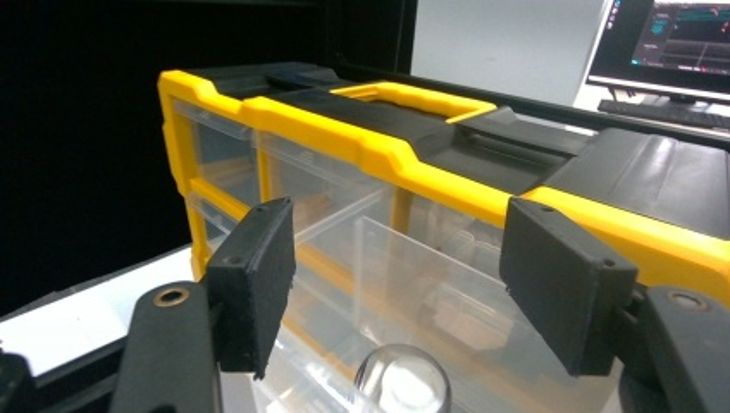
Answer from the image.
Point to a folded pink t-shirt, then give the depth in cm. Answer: I don't see a folded pink t-shirt.
how far between the spot at (x=534, y=164) and the spot at (x=240, y=184)
Tell me briefly. Answer: Around 23.0 cm.
Do you have the monitor in sight? Answer: Yes
